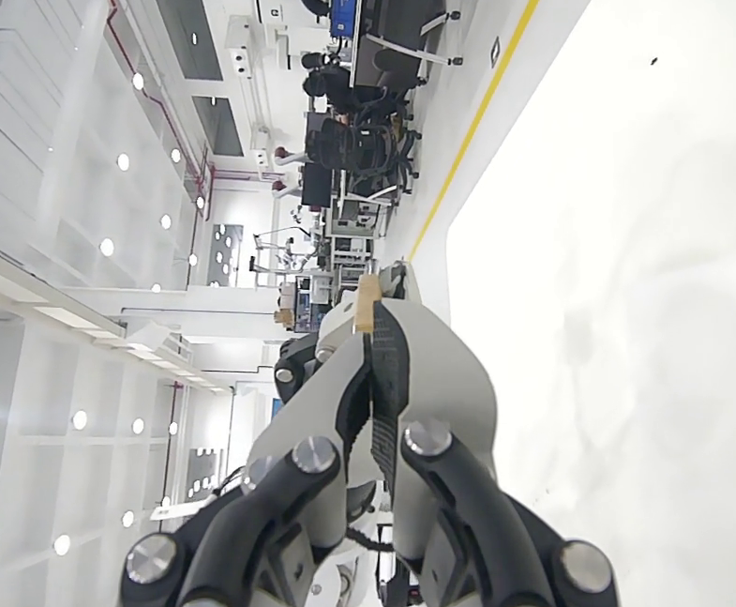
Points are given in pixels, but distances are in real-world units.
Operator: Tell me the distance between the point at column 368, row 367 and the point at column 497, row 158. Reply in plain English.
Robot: Just about 423 millimetres.
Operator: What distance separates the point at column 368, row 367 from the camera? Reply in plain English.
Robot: Its depth is about 114 millimetres.
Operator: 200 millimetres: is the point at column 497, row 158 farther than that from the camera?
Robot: Yes.
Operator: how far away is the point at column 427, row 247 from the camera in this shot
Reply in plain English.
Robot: About 3349 millimetres.
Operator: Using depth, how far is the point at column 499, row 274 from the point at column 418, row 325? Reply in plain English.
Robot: approx 382 millimetres
